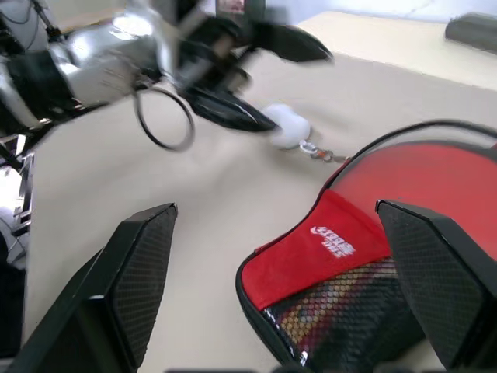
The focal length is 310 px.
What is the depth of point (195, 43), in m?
0.233
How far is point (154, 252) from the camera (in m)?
0.083
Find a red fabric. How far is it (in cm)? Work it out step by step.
Position in the image: (306, 258)
Edge pixels: (243, 271), (368, 218)
Apparent size = sqrt((368 - 243)^2 + (271 - 218)^2) = 136 px
Physical size ≈ 10.9 cm
Depth = focal length * physical size / apparent size = 310 * 10.9 / 136 = 24.8 cm
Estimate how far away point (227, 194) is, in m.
0.335
